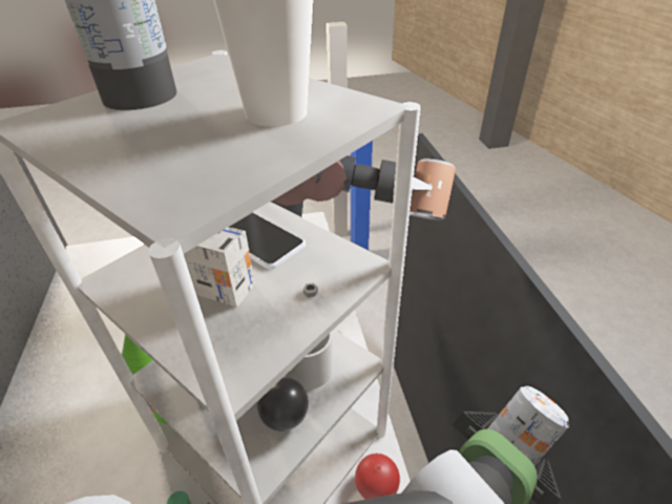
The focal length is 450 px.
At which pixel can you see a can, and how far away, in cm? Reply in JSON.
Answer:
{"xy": [438, 192], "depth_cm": 85.8}

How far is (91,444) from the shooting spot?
84.6cm

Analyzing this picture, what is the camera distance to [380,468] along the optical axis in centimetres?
73.1

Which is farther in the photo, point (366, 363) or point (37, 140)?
point (366, 363)

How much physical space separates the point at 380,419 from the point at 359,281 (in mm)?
369

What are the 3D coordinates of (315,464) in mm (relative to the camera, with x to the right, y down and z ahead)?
(-37, 380, 798)

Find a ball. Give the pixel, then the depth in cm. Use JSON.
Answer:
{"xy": [284, 405], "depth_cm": 58.5}

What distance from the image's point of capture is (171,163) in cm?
36.1

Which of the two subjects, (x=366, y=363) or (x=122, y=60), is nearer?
(x=122, y=60)

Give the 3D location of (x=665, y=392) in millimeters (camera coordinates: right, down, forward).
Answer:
(1416, 603, 1918)

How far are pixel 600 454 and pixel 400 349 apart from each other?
3.822 ft

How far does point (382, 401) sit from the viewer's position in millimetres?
766

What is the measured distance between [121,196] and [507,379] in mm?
912

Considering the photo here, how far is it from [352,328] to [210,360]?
0.728m

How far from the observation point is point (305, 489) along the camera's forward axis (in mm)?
765

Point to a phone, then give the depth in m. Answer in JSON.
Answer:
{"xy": [268, 240], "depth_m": 0.605}

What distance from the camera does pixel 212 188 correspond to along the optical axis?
33.0 cm

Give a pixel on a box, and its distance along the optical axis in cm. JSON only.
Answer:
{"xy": [222, 267], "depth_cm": 48.6}

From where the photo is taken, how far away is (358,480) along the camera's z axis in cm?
73.6

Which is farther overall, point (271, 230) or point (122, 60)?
point (271, 230)

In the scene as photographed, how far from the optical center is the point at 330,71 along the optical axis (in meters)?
2.129
